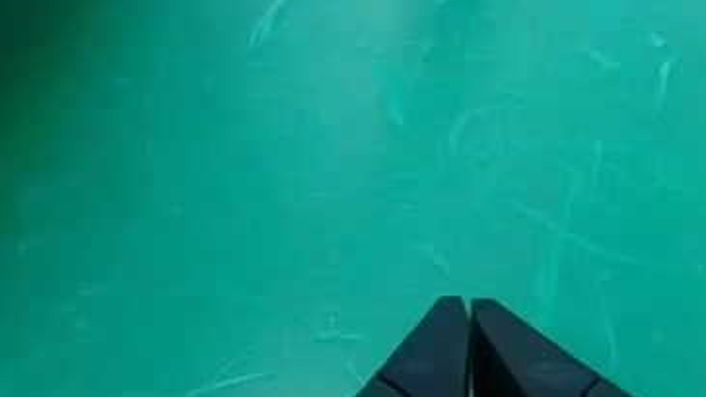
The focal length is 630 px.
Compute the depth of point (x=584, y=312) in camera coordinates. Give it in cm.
about 15.5 cm
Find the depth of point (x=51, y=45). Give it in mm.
about 233 mm
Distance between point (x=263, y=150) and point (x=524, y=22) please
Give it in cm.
about 10.7 cm
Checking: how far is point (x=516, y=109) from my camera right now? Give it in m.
about 0.201 m
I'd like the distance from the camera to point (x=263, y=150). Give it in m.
about 0.196 m
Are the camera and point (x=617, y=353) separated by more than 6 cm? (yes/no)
yes
